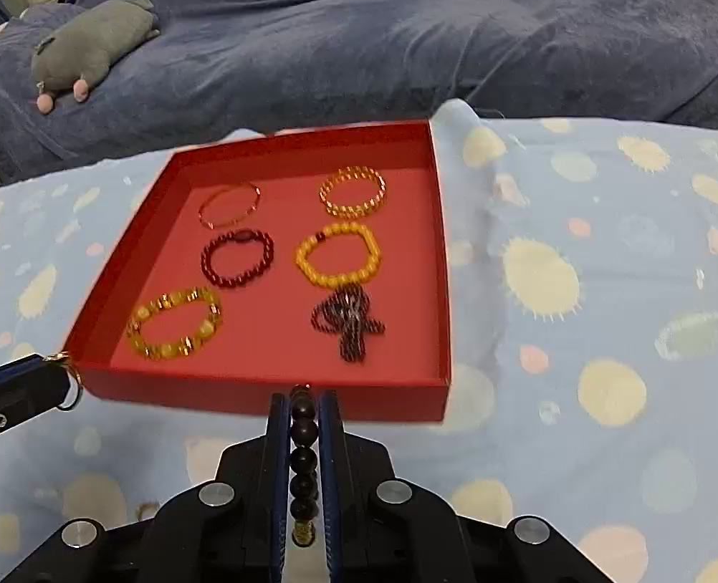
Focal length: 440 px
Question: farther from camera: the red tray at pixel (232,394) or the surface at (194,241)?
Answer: the surface at (194,241)

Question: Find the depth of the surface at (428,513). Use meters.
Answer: roughly 0.071 metres

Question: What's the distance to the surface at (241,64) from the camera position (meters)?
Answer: roughly 0.833 metres

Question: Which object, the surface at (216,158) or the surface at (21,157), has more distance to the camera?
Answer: the surface at (21,157)

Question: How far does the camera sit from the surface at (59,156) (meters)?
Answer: roughly 0.942 metres

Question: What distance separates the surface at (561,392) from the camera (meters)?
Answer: roughly 0.240 metres

